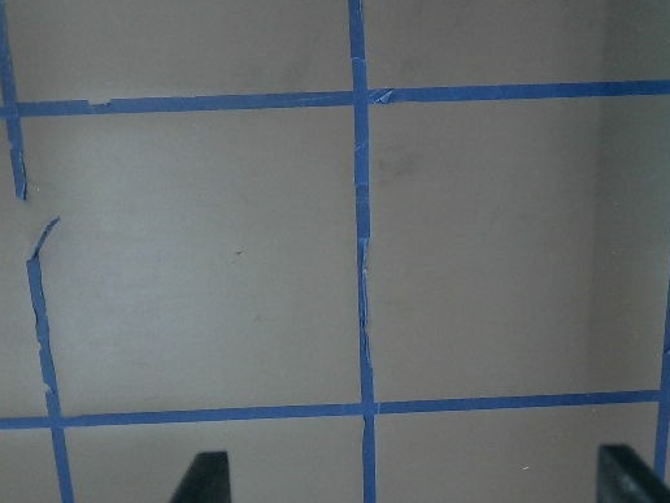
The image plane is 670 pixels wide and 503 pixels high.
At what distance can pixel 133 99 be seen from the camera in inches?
16.86

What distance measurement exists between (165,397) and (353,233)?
0.197m

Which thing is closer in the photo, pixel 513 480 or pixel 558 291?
pixel 558 291

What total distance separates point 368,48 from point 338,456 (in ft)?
1.039

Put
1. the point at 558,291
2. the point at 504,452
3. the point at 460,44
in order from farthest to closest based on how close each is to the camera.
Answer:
the point at 504,452 → the point at 558,291 → the point at 460,44

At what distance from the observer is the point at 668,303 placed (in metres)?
0.451

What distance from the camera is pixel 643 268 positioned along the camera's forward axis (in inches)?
17.53

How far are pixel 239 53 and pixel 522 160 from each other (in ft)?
0.706

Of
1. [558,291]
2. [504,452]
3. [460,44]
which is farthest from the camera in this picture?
[504,452]

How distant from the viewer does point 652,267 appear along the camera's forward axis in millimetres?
445

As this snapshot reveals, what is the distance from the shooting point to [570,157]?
1.403 ft

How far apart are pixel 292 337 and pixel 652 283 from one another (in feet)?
0.917

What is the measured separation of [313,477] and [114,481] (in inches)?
6.33

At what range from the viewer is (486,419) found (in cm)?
47.8

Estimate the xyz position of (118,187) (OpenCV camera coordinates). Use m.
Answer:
(-0.156, -0.046, 0.443)

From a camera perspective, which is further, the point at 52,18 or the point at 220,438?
the point at 220,438

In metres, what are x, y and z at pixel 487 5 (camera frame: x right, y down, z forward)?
(0.105, -0.169, 0.405)

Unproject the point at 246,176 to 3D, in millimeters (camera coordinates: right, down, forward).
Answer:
(-64, -55, 438)

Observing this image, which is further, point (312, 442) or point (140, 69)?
point (312, 442)

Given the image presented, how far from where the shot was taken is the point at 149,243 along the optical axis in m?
0.453

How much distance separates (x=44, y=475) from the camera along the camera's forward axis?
50.0 centimetres

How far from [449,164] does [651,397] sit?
0.251m

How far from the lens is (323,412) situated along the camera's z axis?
0.480 m
